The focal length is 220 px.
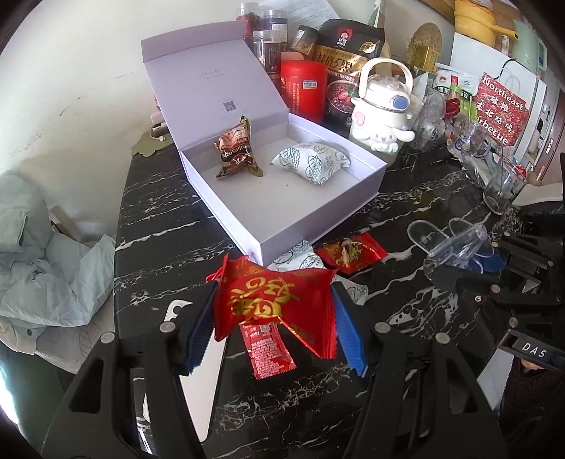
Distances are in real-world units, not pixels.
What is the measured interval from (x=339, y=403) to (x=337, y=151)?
0.323 metres

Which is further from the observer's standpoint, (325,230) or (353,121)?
(353,121)

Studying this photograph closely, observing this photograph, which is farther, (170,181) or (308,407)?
(170,181)

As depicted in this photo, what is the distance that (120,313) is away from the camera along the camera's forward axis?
19.6cm

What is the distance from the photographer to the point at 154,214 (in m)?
0.295

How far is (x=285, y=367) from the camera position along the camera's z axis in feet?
0.545

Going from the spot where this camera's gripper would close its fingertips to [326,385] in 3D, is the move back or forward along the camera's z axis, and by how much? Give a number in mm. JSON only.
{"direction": "forward", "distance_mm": 26}

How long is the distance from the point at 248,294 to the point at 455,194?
0.446 metres

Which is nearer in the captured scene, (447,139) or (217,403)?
(217,403)

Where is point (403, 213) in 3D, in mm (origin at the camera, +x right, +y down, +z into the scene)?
(195, -19, 289)

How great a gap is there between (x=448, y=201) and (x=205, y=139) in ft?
1.456

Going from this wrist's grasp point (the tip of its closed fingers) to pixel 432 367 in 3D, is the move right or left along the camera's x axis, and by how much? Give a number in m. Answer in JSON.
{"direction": "right", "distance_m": 0.054}

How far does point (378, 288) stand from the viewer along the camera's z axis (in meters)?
0.218

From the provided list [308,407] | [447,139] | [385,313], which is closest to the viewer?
[308,407]

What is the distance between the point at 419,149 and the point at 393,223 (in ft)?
0.904

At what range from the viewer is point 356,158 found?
31.4cm

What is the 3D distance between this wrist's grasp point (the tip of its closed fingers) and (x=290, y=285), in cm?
3.1

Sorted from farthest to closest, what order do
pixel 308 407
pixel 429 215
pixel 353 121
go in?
1. pixel 353 121
2. pixel 429 215
3. pixel 308 407

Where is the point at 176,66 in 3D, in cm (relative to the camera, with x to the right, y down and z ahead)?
(-18.6, -29.9, 29.2)

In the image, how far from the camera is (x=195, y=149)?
31.3cm

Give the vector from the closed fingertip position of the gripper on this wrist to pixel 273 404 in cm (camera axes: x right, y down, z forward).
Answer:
(-0.2, 12.6, 1.7)

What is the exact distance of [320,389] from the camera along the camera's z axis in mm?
155

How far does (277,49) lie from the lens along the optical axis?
1.126 feet

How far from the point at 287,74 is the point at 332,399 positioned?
1.685 ft

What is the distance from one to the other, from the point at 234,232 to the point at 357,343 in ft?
0.636

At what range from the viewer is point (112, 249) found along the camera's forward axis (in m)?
0.527

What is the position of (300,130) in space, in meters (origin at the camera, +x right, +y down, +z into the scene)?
(0.047, -0.181, 0.383)
